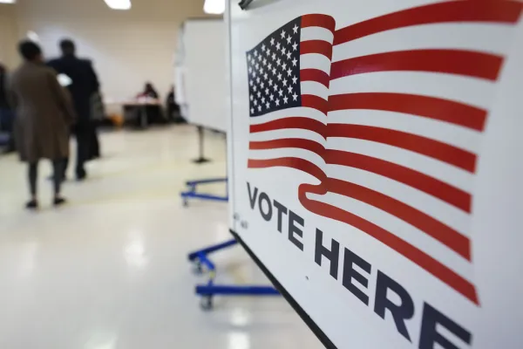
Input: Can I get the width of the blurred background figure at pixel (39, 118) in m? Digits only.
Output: 0.56
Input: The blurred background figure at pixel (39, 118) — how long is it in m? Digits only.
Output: 1.65
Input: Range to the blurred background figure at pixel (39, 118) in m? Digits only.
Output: 4.72
